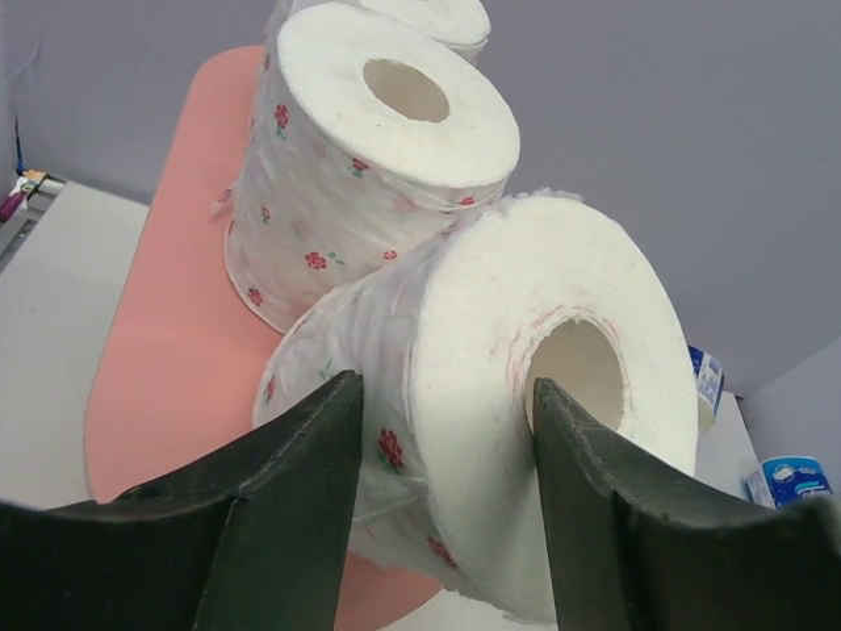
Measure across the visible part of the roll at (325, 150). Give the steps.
Actual size: about 12.5 cm
Opposite edges: (233, 207), (467, 63)
Size in pixels = sqrt((467 - 233)^2 + (207 - 63)^2) = 275 px
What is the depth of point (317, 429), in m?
0.103
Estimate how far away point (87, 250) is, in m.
0.650
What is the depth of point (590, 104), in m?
0.631
